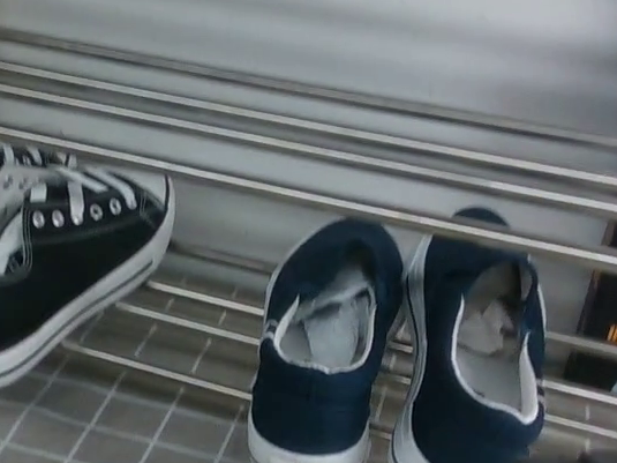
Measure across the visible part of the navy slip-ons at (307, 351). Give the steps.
Actual size ≈ 6.7 cm
Opposite edges: (259, 340), (379, 368)
Size in the image = √((379 - 259)² + (368 - 340)²) = 123 px
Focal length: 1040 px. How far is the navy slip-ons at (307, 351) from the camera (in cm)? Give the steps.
Depth = focal length × actual size / size in the image = 1040 × 6.7 / 123 = 56.7 cm
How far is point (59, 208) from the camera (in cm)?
72.1
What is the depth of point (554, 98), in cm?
74.6
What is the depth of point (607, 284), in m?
0.726
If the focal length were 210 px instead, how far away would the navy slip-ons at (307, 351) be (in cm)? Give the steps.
Depth = focal length × actual size / size in the image = 210 × 6.7 / 123 = 11.4 cm
